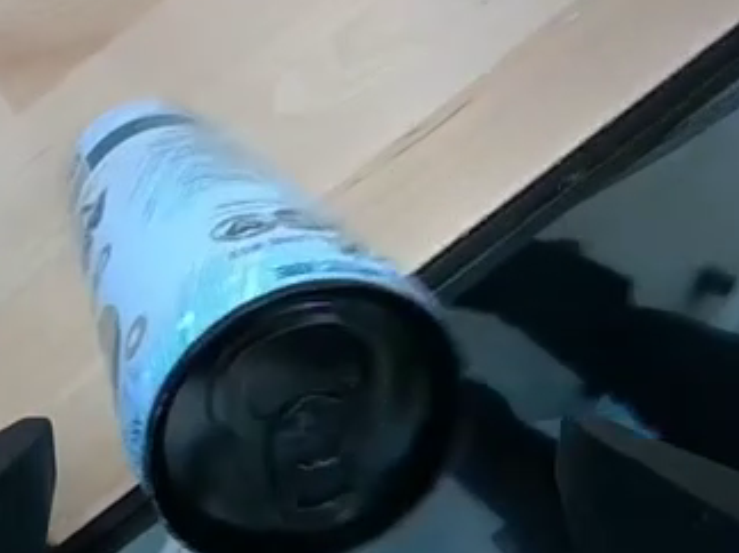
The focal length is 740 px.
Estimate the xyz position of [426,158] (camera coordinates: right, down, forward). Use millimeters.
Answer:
(20, -45, 295)

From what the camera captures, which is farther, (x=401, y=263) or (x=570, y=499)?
(x=401, y=263)

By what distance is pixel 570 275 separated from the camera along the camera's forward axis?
0.35m

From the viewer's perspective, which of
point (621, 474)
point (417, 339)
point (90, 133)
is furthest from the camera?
point (90, 133)

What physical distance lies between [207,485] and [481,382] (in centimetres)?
25.1

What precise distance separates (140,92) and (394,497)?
166 millimetres

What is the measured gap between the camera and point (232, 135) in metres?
0.26

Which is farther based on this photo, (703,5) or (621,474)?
(703,5)

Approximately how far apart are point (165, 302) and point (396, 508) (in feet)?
0.18

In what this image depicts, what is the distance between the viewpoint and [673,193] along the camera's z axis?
35.8 cm

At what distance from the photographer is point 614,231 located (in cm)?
35.2

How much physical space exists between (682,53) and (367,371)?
26.4cm

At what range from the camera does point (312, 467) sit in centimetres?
12.4

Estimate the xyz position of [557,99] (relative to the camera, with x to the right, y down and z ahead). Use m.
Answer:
(0.071, -0.069, 0.312)

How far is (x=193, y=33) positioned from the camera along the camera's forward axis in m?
0.24

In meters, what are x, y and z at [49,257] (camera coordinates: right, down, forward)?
(-0.110, -0.007, 0.242)

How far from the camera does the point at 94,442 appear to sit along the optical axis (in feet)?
0.91

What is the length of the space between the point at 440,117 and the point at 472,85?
0.054ft

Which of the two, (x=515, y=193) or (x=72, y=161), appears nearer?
(x=72, y=161)

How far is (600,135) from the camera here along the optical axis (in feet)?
1.08

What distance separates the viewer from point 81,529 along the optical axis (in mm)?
288

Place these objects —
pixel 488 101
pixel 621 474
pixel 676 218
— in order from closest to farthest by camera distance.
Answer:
1. pixel 621 474
2. pixel 488 101
3. pixel 676 218
